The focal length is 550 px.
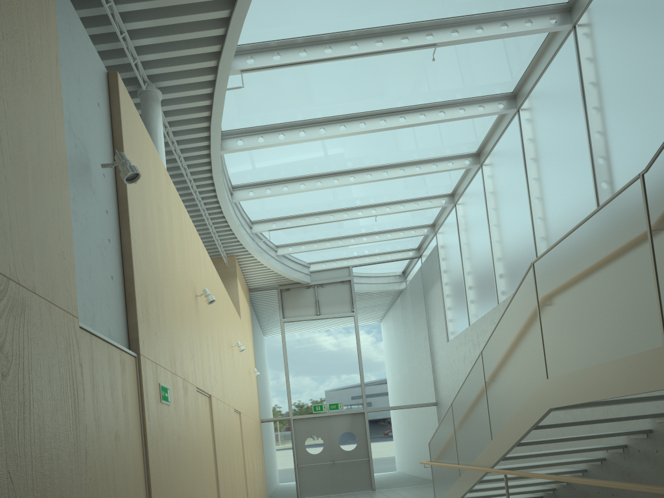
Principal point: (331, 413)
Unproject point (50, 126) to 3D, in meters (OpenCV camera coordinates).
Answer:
(-1.37, -1.39, 2.67)

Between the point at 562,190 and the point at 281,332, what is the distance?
28.5 feet

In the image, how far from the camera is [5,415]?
6.60 feet

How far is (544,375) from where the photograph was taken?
15.3 ft

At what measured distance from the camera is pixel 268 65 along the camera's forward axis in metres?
6.29

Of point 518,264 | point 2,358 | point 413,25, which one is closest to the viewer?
point 2,358

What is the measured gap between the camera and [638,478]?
19.9 feet

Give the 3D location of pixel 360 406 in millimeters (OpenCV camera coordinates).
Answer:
(769, -204, 14689)

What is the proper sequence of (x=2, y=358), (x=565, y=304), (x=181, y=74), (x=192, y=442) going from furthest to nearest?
(x=181, y=74), (x=192, y=442), (x=565, y=304), (x=2, y=358)

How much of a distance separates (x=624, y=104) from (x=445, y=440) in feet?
15.0

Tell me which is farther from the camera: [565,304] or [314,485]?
[314,485]

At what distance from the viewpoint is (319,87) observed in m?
7.23

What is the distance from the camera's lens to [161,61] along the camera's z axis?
18.5ft

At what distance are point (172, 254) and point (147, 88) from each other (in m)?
1.99

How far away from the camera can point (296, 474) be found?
14462 millimetres

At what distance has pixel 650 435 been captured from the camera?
19.0 feet

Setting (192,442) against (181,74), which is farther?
(181,74)

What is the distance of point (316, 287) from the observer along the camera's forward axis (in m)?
14.9

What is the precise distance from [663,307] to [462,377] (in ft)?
30.2

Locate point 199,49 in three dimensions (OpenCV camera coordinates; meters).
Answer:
(-1.32, -3.61, 5.47)

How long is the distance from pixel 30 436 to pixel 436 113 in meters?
7.98

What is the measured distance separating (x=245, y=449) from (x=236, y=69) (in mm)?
5924

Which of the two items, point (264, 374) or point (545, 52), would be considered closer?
point (545, 52)
